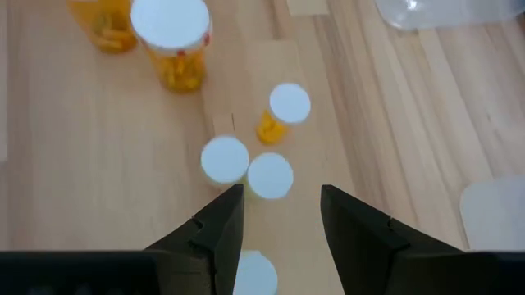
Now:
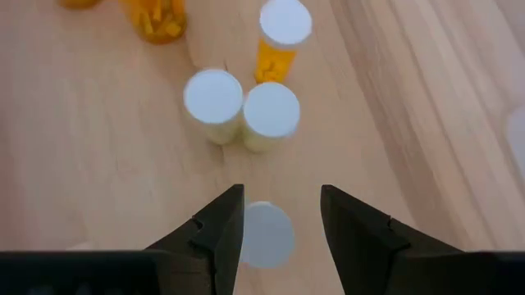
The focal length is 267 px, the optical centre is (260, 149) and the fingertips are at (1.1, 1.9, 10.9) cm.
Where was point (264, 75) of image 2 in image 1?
[265, 133]
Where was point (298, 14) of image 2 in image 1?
[300, 101]
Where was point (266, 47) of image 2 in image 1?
[271, 119]
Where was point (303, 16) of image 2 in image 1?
[305, 104]
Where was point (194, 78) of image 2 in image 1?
[211, 142]
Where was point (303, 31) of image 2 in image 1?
[303, 115]
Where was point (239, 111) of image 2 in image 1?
[244, 173]
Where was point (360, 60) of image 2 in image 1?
[347, 128]
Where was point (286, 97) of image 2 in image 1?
[283, 168]
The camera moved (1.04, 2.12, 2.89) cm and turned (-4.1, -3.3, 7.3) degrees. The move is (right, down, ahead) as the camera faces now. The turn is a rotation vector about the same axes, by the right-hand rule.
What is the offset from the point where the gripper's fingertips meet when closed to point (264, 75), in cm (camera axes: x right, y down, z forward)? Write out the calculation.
Same point in image 1: (265, 133)
Lens distortion: small
Without the rotation = (265, 133) rotated by (4.1, 3.3, -7.3) degrees = (277, 112)
Parallax in y = 112 - 75 = 37 px
Pixels from centre = 112 - 149 = -37 px
Depth = (focal length * move down - pixels from centre * move ahead) / parallax = (267 * 2.12 - (-37) * 2.89) / 37 = (566.04 - (-106.93)) / 37 = 672.97 / 37 = 18.2 cm
Right of the camera = (x - centre x) * depth / focal length = (264 - 260) * 18.2 / 267 = 0.3 cm
Down from the camera = (y - centre y) * depth / focal length = (75 - 149) * 18.2 / 267 = -5.0 cm
From the fingertips = (right, down, depth) - fingertips = (0.3, -5.0, 18.2) - (1.1, 1.9, 10.9) = (-0.8, -6.9, 7.3) cm
Is that point where the fingertips would close? no
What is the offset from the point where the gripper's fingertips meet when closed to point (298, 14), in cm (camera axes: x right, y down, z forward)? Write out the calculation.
Same point in image 1: (300, 101)
Lens distortion: small
Without the rotation = (300, 101) rotated by (4.1, 3.3, -7.3) degrees = (309, 75)
Parallax in y = 75 - 14 = 61 px
Pixels from centre = 75 - 149 = -74 px
Depth = (focal length * move down - pixels from centre * move ahead) / parallax = (267 * 2.12 - (-74) * 2.89) / 61 = (566.04 - (-213.86)) / 61 = 779.9 / 61 = 12.8 cm
Right of the camera = (x - centre x) * depth / focal length = (298 - 260) * 12.8 / 267 = 1.8 cm
Down from the camera = (y - centre y) * depth / focal length = (14 - 149) * 12.8 / 267 = -6.5 cm
From the fingertips = (right, down, depth) - fingertips = (1.8, -6.5, 12.8) - (1.1, 1.9, 10.9) = (0.7, -8.4, 1.9) cm
Is that point where the fingertips would close? no
